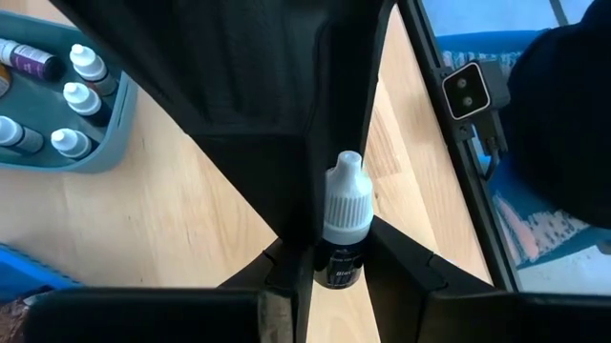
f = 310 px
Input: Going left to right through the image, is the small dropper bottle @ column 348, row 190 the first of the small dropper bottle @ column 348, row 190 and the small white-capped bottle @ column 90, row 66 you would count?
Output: no
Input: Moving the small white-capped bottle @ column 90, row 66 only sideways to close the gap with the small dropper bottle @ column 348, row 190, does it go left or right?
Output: right
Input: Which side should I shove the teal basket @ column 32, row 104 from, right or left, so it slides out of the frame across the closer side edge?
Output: right
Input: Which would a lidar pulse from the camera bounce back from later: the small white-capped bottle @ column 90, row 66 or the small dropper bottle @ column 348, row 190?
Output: the small white-capped bottle
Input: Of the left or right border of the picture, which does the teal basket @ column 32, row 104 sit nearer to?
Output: left
